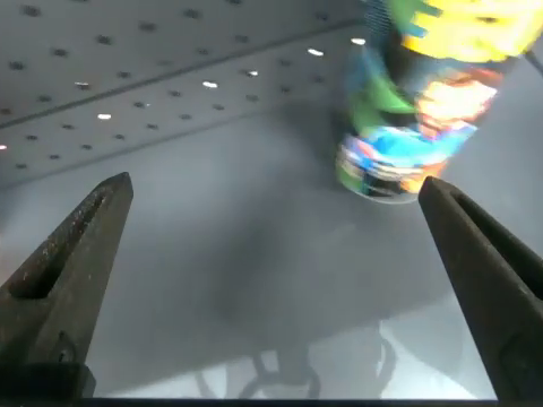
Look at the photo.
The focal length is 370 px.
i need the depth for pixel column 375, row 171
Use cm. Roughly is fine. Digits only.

20

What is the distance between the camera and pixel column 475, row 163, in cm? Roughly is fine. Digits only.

22

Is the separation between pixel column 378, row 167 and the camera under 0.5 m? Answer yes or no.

yes

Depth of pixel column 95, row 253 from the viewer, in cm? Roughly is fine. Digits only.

9

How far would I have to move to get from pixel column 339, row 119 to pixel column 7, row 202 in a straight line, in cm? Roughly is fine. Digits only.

25

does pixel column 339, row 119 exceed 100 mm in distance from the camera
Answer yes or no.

yes

